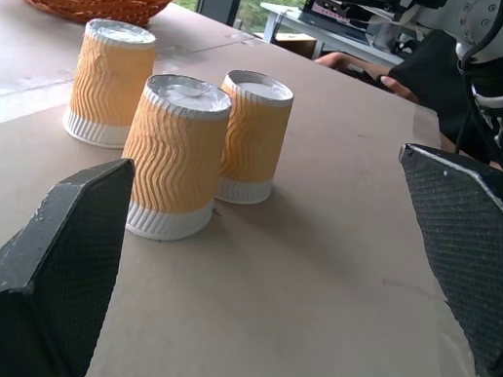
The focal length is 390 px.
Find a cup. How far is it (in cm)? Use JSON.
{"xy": [117, 57], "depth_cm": 26.8}
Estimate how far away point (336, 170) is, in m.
0.37
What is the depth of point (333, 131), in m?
0.46
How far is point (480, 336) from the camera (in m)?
0.07
